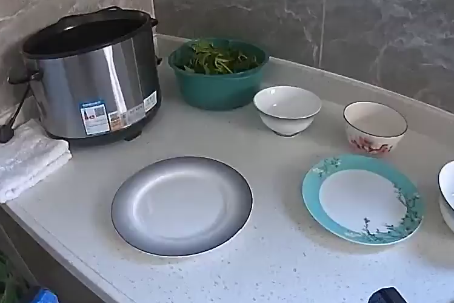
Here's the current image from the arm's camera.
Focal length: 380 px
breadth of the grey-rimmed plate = 7.9 inches
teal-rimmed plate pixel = (363, 199)
